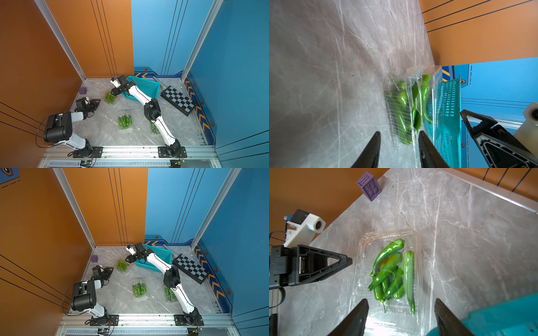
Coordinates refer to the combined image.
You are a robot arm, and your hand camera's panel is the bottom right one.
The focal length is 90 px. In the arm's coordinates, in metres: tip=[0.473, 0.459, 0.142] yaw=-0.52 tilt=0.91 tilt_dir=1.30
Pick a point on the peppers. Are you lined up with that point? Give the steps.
Peppers: at (389, 266)
Going straight down, the gripper lands at: (418, 299)
Gap right in the picture ~ -0.048 m
Gap up in the picture ~ 0.058 m
Picture right, in the arm's axes = (cos(yaw), sin(yaw)) = (cos(-0.52), sin(-0.52)) = (0.868, -0.497)
Picture up, in the arm's axes = (-sin(yaw), cos(yaw)) = (0.497, 0.868)
Move = gap right * picture right + gap up * picture up = -0.048 * (0.868, -0.497) + 0.058 * (0.497, 0.868) = (-0.013, 0.074) m
New position = tip + move = (0.473, 0.459) + (-0.013, 0.074) = (0.460, 0.533) m
Length of the move = sqrt((-0.013)**2 + 0.074**2) = 0.075 m
Lined up (within 0.02 m)? 0.075 >= 0.02, so no
